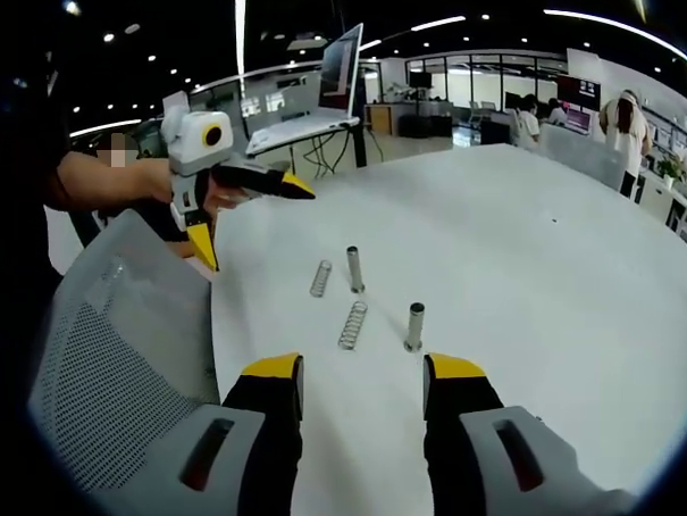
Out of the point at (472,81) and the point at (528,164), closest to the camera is the point at (528,164).
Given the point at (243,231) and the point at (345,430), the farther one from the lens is the point at (243,231).
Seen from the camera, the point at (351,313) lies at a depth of 25 cm.
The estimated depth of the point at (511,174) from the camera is 54 cm.
